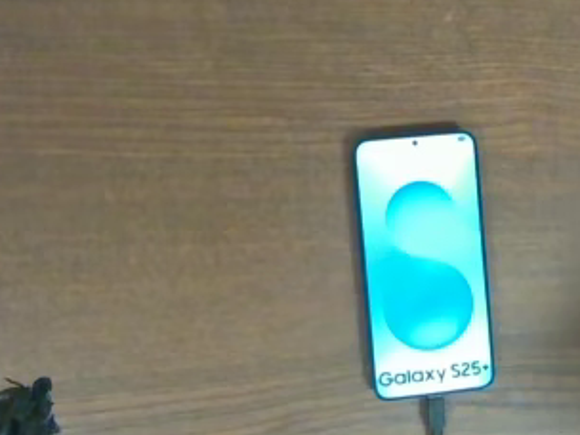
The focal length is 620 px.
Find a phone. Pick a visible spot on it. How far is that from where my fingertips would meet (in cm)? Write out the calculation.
Where the fingertips would meet: pixel (344, 428), depth ≈ 9.5 cm
Phone: pixel (418, 168), depth ≈ 37.3 cm
Forward = object depth - fingertip depth = 37.3 - 9.5 = 27.8 cm
Right of the fingertips ≈ 4.2 cm
Down from the fingertips ≈ -5.8 cm
Distance = √(forward² + right² + down²) = √(27.8² + 4.2² + (-5.8)²) = 28.7 cm
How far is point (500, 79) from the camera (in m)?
0.391
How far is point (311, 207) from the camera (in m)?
0.377
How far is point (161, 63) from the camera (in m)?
0.365
